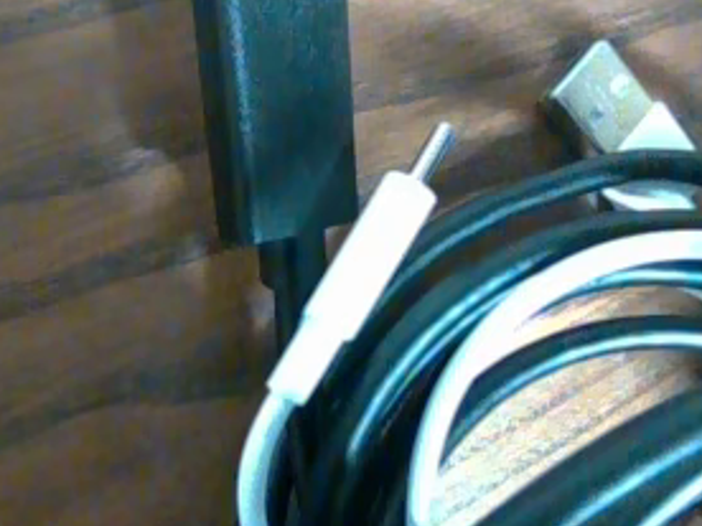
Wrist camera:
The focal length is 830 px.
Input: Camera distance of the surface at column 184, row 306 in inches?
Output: Looks like 3.8 in.
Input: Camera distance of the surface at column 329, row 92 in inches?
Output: Looks like 3.4 in.
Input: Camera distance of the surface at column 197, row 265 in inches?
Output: Looks like 3.8 in.
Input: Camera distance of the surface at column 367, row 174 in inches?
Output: Looks like 4.2 in.
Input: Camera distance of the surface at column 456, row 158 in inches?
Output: Looks like 4.4 in.
